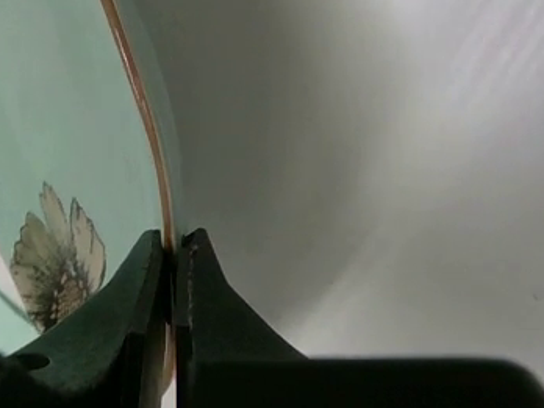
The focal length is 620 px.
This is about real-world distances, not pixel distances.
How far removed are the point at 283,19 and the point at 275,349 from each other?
147 millimetres

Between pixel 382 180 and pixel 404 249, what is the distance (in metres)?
0.025

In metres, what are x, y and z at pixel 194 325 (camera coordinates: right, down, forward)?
(-0.011, 0.017, 0.088)

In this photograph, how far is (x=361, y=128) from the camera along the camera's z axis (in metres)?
0.208

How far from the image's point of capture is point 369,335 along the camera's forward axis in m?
0.234

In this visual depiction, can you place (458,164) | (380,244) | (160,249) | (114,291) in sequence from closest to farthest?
(114,291) < (160,249) < (458,164) < (380,244)

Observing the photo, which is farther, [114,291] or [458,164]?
[458,164]

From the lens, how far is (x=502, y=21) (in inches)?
7.09

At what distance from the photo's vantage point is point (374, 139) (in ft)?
0.680

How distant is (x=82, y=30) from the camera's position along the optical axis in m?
0.199

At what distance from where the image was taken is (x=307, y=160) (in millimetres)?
219

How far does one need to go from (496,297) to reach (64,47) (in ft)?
0.549

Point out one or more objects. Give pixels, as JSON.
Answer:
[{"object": "plate", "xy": [25, 66]}]

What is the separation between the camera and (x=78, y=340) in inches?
3.23

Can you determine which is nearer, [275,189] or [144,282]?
[144,282]

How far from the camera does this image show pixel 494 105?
0.621 feet

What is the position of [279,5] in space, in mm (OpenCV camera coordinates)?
(2, -66, 203)

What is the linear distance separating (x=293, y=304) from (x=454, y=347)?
0.059 metres
